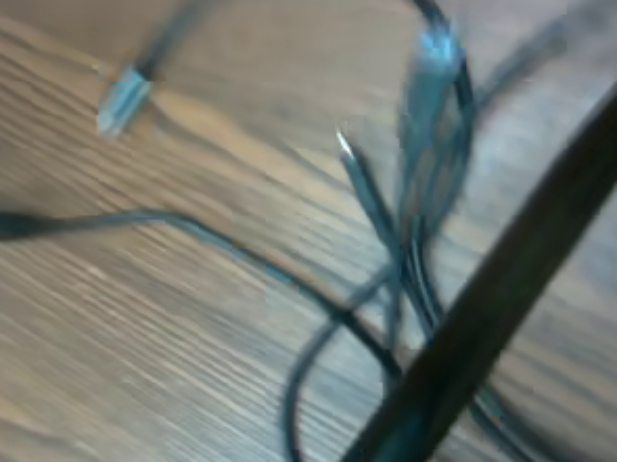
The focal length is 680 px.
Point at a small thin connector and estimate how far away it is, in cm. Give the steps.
Location: (128, 95)
Endpoints: (99, 132), (142, 76)
Size in the image = √((142 - 99)² + (132 - 76)²) = 71 px
True size ≈ 3.0 cm
Distance from the camera = focal length · true size / size in the image = 680 · 3.0 / 71 = 28.7 cm
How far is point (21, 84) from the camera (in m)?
0.306
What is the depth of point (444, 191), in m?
0.242
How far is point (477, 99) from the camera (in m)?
0.235
